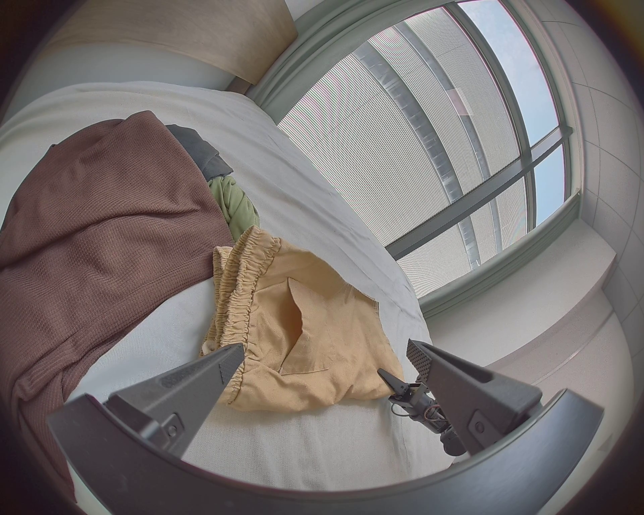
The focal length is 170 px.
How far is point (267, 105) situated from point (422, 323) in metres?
1.69

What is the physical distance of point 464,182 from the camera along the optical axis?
1.10 m

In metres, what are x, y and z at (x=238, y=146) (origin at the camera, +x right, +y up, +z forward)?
(-0.218, 0.293, 0.383)

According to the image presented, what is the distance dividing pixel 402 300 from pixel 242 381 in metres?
0.91

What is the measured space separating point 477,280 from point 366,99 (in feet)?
6.27

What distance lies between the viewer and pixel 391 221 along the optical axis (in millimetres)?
1366

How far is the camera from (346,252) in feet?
1.92

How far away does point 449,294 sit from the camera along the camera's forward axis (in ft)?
5.14

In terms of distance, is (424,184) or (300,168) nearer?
(300,168)

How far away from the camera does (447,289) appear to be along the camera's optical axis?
5.119 ft

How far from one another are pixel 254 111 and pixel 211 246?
878 mm

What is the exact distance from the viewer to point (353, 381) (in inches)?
9.49

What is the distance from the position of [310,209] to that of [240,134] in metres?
0.32

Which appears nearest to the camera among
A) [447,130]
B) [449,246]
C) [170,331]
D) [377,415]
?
[170,331]

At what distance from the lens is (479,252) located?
4.568 feet

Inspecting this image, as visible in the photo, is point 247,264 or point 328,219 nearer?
point 247,264

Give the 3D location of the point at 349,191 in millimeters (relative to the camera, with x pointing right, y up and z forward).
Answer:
(201, 486, 1209)

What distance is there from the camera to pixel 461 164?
1013 millimetres

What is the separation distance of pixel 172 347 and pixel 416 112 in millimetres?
1453

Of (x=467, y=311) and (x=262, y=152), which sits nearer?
(x=262, y=152)

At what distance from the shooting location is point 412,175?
43.90 inches

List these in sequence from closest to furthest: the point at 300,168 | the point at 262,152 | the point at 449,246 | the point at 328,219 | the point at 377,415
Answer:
the point at 377,415 < the point at 262,152 < the point at 328,219 < the point at 300,168 < the point at 449,246

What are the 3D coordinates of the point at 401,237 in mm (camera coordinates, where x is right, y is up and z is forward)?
(707, 185, 1468)
